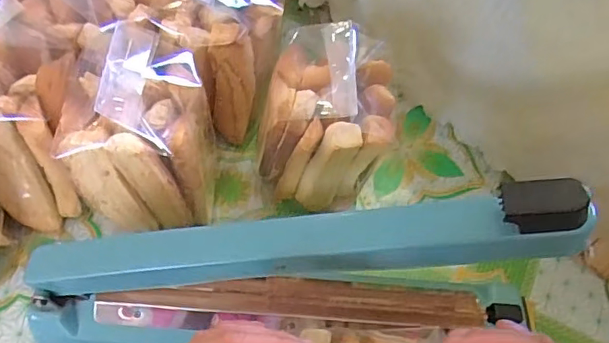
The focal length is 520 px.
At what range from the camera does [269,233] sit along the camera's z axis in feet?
1.101

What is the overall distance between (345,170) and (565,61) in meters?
0.214

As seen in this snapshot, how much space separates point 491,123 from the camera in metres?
0.534

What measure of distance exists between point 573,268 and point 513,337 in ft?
0.995

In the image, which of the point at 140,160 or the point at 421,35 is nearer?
the point at 140,160

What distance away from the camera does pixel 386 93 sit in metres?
0.476

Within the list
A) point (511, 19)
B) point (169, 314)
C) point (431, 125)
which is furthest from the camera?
point (431, 125)

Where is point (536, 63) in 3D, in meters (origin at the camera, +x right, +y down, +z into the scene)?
(0.211, -0.098, 0.472)

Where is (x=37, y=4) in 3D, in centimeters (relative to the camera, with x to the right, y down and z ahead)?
(-24.7, -15.4, 48.7)

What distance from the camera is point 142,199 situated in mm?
468

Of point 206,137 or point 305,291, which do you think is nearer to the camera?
point 305,291

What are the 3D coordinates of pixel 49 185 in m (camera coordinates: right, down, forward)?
(-0.234, 0.013, 0.484)

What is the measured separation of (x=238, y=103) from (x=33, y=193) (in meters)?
0.209

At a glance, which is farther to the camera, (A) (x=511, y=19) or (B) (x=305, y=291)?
(A) (x=511, y=19)

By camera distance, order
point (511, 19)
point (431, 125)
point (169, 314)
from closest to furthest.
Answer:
point (169, 314), point (511, 19), point (431, 125)

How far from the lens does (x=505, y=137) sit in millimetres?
524

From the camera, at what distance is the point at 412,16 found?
1.804 feet

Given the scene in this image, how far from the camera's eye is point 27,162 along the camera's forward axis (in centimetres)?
45.2

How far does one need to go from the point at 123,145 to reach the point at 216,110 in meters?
0.151

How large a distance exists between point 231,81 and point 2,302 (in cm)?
28.9

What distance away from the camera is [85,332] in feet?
1.335

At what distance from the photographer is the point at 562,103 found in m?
0.462

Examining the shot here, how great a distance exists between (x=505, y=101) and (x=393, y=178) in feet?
0.468
